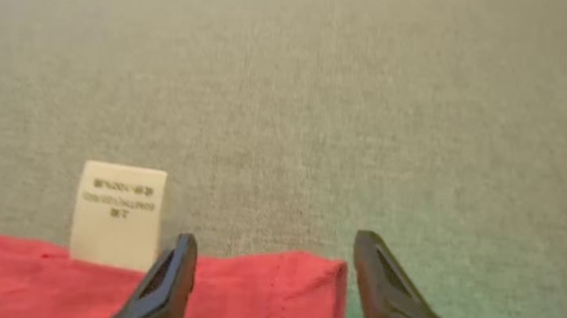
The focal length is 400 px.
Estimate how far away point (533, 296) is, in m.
0.136
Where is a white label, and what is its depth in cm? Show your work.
Location: (119, 214)
Opposite edges: (111, 265), (125, 166)
Size in pixels = √((125 - 111)² + (265 - 166)²) = 100 px
Actual size ≈ 3.7 cm
Depth = focal length · actual size / size in pixels = 400 · 3.7 / 100 = 14.8 cm
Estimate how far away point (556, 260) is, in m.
0.143
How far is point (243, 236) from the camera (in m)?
0.153
